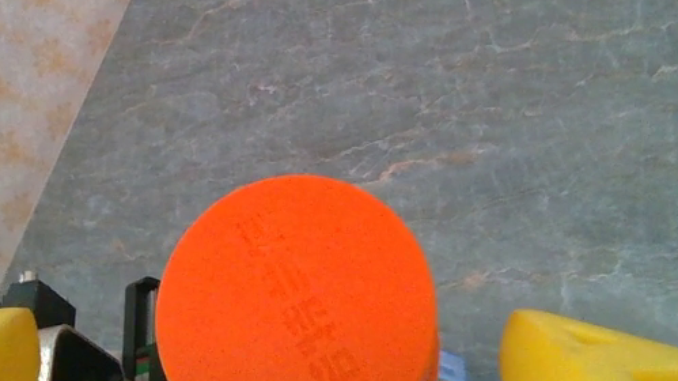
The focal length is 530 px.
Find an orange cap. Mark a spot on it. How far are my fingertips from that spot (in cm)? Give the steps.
Where the fingertips would meet: at (271, 335), depth ~ 9.3 cm
Orange cap: at (298, 343), depth ~ 8.5 cm
Forward = object depth - fingertip depth = 8.5 - 9.3 = -0.8 cm
Right of the fingertips ~ 0.4 cm
Down from the fingertips ~ -0.2 cm
Total distance = sqrt(forward**2 + right**2 + down**2) = sqrt((-0.8)**2 + 0.4**2 + (-0.2)**2) = 0.9 cm
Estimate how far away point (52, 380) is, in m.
0.114
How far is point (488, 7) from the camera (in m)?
0.478
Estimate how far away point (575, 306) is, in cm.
36.3
